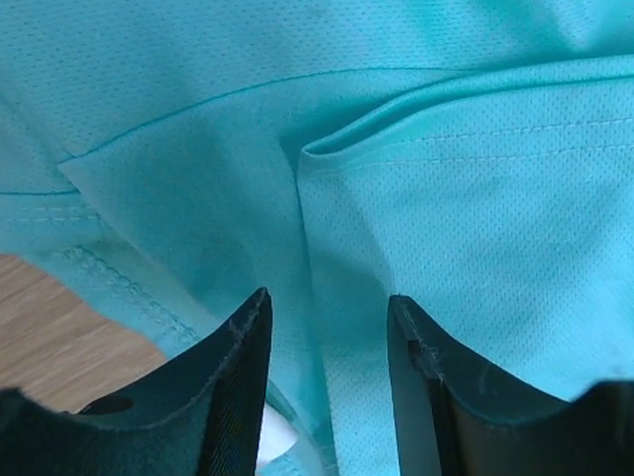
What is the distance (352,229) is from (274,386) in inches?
2.42

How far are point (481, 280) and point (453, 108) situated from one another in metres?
0.050

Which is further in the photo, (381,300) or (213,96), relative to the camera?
(381,300)

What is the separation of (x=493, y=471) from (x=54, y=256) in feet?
0.442

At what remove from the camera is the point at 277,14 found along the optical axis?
0.125 meters

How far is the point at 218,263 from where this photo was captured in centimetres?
15.4

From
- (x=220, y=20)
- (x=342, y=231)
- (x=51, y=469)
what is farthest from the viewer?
(x=342, y=231)

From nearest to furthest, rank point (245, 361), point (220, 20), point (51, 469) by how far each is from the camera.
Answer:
point (51, 469), point (245, 361), point (220, 20)

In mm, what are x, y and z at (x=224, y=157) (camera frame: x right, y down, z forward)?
(-23, -21, 141)

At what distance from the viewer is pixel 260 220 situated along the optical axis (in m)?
0.149

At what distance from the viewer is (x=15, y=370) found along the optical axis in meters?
0.168

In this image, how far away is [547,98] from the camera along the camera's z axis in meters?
0.138

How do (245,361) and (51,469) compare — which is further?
(245,361)

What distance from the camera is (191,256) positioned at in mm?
151

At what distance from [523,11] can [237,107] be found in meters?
0.074

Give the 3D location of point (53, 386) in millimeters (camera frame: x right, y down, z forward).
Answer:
(-82, 46, 172)

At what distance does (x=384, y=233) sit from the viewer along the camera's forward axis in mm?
148

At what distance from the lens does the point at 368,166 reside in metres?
0.142

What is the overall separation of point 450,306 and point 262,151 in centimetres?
7.0

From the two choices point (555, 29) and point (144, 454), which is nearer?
point (144, 454)

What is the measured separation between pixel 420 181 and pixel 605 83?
54 millimetres

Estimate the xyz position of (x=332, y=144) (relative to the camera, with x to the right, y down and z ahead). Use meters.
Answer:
(0.004, -0.024, 0.140)

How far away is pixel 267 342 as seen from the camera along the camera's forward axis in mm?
138
